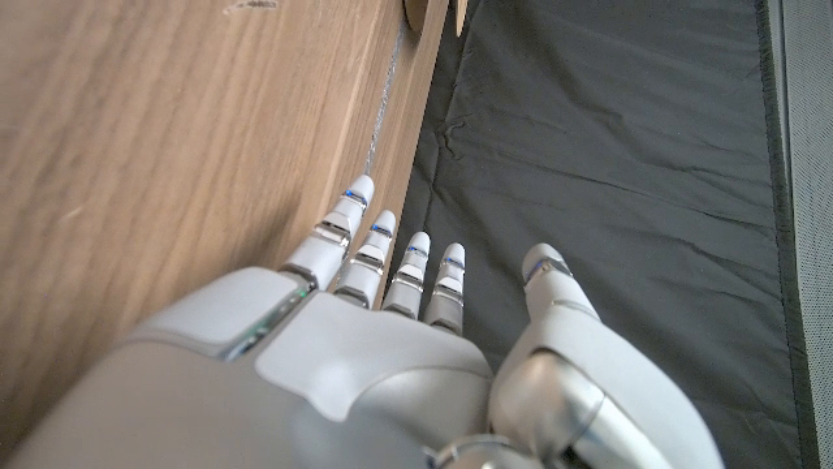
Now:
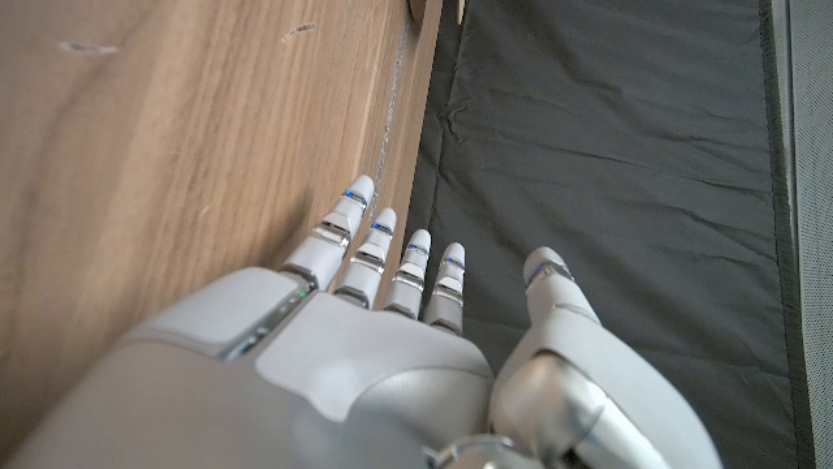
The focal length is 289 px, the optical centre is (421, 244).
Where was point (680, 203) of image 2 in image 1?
[680, 234]
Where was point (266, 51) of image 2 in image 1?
[196, 19]
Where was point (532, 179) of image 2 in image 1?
[529, 200]
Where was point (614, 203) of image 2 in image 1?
[613, 230]
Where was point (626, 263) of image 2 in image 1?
[625, 294]
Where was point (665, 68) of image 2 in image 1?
[666, 97]
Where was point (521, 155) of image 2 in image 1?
[518, 176]
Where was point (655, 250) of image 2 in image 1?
[655, 282]
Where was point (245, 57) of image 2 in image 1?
[158, 19]
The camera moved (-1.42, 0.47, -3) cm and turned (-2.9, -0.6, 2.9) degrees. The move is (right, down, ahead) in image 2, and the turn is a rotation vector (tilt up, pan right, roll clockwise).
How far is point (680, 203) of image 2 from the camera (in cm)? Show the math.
Same point in image 1: (680, 234)
Lens distortion: small
With the camera's turn undone = (680, 234) rotated by (2.9, 0.6, -2.9) degrees = (685, 206)
Shift in x = 685 - 680 = 5 px, too small to triangulate
Estimated depth ≈ 62.2 cm
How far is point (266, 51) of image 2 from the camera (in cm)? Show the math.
Same point in image 1: (196, 19)
Lens distortion: small, but non-square pixels can throw off triangulation
Estimated depth ≈ 13.4 cm
